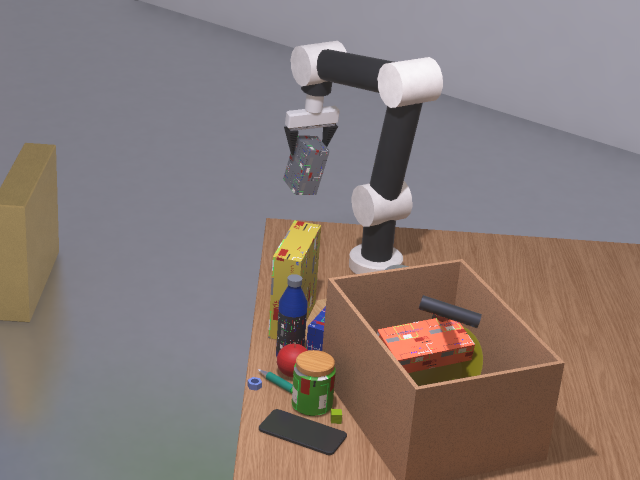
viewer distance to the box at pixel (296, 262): 2.68m
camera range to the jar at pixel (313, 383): 2.50m
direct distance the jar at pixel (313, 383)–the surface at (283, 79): 3.74m
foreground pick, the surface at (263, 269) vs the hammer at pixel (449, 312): the hammer at pixel (449, 312)
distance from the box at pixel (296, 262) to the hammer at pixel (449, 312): 0.46m
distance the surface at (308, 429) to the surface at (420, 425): 0.28m
